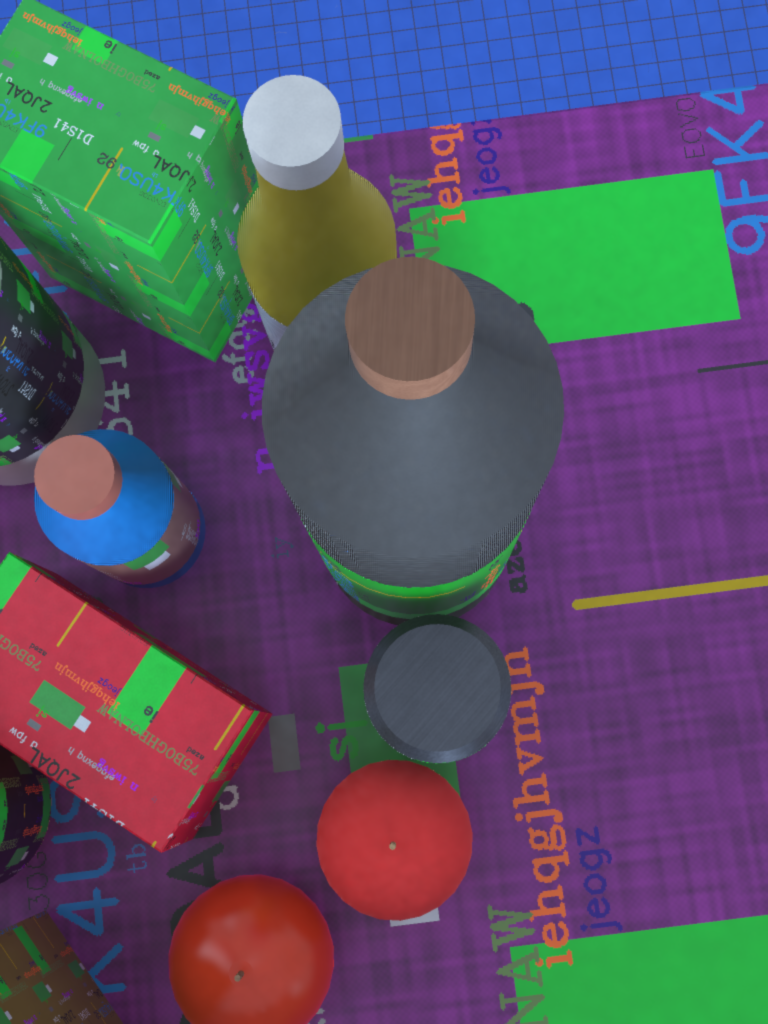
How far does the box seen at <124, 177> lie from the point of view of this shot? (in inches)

about 18.7 in

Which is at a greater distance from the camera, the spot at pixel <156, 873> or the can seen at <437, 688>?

the spot at pixel <156, 873>

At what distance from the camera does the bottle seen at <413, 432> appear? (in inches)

about 12.7 in

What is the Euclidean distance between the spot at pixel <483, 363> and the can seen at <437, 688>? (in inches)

about 6.5 in

